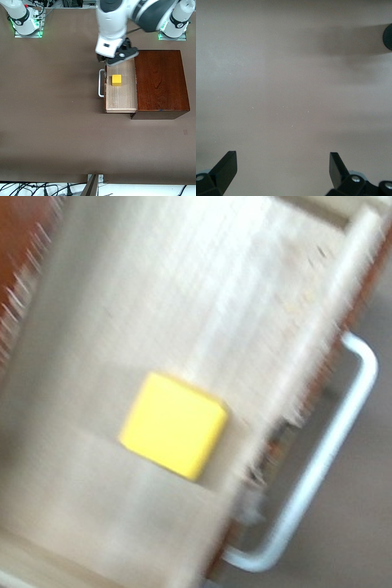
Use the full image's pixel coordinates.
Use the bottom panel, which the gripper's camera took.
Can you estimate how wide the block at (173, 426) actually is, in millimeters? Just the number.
57
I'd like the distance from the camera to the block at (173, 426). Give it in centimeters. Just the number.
30
